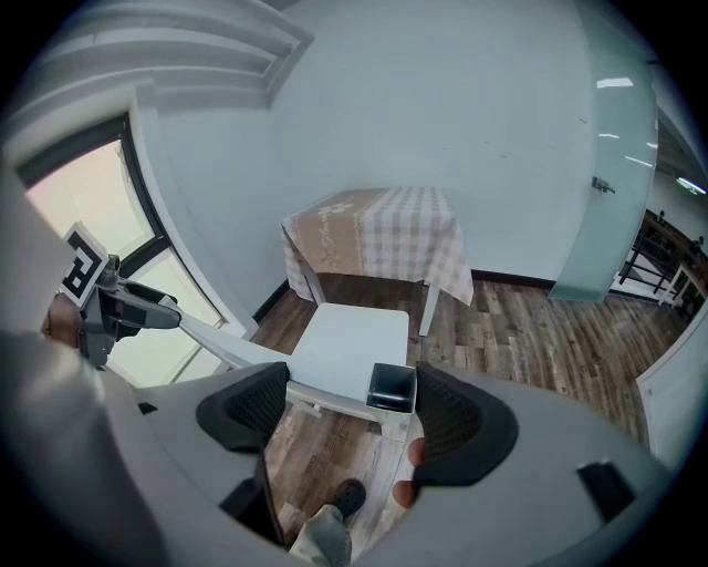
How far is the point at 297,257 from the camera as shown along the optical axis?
2.983 feet

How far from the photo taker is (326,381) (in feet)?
0.29

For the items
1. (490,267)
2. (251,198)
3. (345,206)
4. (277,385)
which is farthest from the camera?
(490,267)

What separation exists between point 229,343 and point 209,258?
1.03 meters

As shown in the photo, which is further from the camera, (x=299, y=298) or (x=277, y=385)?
(x=299, y=298)

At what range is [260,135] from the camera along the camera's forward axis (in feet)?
3.15

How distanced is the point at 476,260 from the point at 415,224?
985mm

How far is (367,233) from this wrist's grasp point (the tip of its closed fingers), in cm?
61.4

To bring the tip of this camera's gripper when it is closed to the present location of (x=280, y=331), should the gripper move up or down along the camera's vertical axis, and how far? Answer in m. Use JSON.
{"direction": "down", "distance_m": 0.319}

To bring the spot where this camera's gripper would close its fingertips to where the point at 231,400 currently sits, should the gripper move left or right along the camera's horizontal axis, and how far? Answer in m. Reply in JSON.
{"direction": "left", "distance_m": 0.036}

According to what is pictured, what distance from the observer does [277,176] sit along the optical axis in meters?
1.21

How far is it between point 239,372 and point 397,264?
0.69m

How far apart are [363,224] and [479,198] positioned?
36.34 inches

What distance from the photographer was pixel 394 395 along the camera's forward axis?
2.84 inches

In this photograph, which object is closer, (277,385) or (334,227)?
(277,385)

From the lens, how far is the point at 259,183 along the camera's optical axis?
1.08 m

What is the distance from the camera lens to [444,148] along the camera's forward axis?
31.80 inches

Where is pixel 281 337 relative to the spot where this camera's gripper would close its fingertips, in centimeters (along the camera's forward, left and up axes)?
(103.7, 49.7, -34.7)

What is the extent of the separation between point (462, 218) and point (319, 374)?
4.420 feet

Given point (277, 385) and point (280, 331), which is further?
point (280, 331)

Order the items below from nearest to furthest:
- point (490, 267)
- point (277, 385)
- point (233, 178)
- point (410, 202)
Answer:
point (277, 385), point (410, 202), point (233, 178), point (490, 267)

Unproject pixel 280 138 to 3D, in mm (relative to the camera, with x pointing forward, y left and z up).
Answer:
(1090, 586, 1197)

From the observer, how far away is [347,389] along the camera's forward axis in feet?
0.27

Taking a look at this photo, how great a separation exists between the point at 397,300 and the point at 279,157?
154.1 centimetres

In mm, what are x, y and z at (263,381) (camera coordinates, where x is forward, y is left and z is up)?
(65, 40, -45)

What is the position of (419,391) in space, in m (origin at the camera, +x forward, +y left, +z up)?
(0.075, -0.036, -0.057)

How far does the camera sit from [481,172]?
797mm
